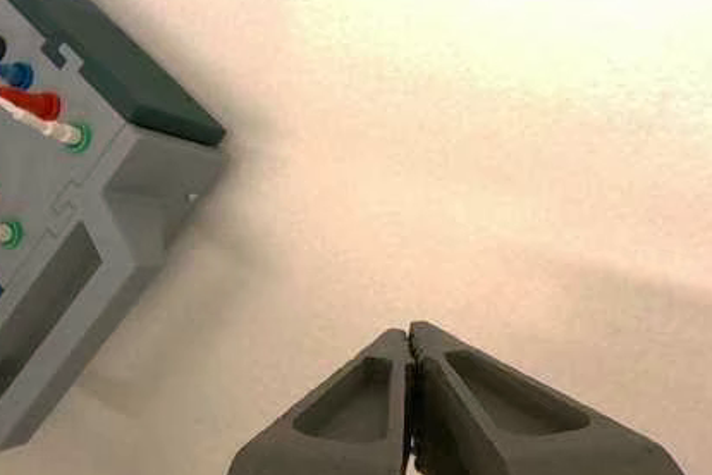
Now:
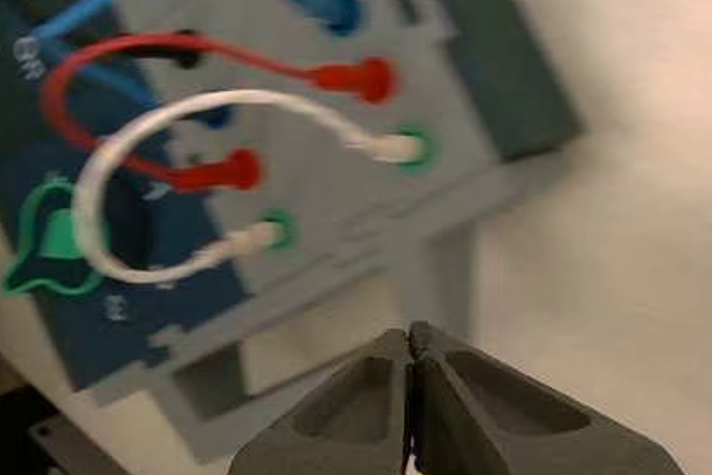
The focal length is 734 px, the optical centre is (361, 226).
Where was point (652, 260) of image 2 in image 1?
hidden
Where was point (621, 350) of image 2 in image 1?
out of view
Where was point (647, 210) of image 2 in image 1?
hidden
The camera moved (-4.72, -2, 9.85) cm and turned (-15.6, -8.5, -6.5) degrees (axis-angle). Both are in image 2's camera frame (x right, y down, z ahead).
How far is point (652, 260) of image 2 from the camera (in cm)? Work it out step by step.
In image 1: hidden, so can't triangulate
Depth ≈ 26.4 cm
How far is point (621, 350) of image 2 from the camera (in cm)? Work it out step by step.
In image 1: out of view, so can't triangulate
Depth ≈ 27.5 cm
